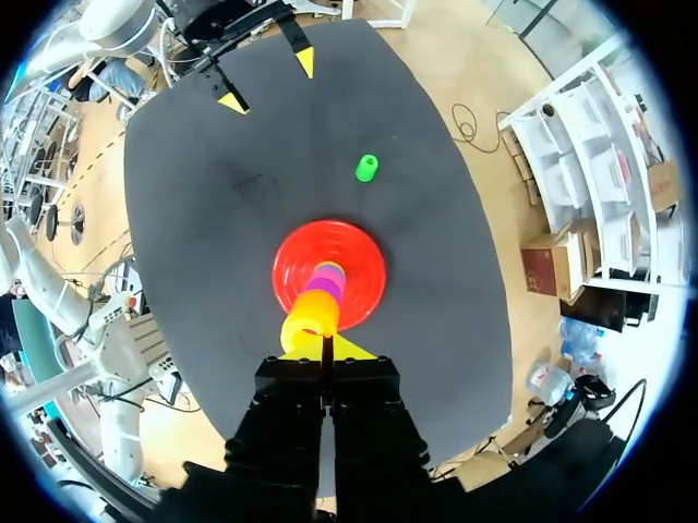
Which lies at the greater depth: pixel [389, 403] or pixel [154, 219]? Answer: pixel [154, 219]
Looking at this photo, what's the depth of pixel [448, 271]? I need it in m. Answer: 0.356
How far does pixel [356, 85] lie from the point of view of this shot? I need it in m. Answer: 0.344
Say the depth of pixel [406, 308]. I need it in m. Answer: 0.358
